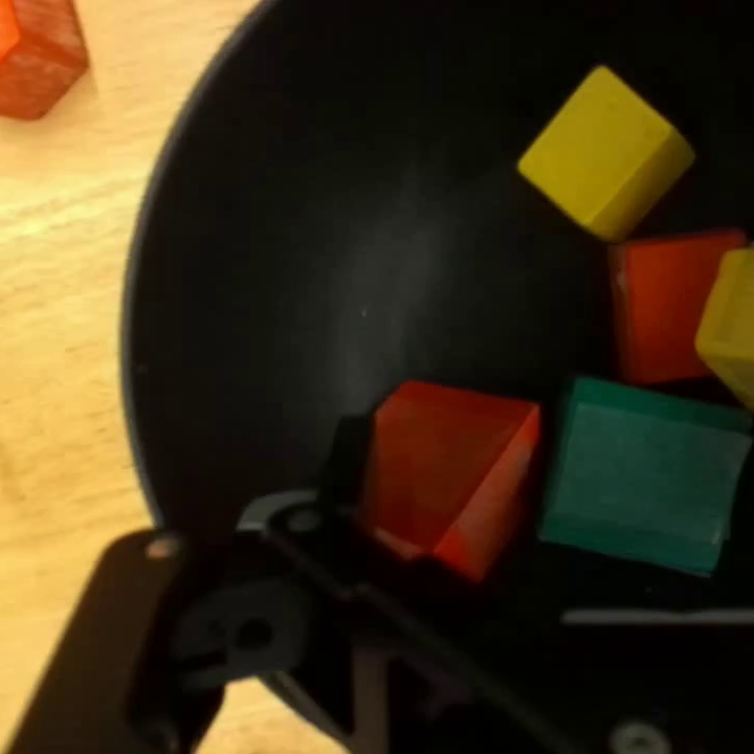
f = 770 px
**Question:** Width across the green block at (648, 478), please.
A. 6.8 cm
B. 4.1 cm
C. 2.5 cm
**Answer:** B

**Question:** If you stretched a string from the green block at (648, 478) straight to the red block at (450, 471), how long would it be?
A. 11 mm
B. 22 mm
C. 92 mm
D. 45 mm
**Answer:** D

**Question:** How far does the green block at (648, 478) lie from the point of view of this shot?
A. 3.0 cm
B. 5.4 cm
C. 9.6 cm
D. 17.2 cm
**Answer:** D

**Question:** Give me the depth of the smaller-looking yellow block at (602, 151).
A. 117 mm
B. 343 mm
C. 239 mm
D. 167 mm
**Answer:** D

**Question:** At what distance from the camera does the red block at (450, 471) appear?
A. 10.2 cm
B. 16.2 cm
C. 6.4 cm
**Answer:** B

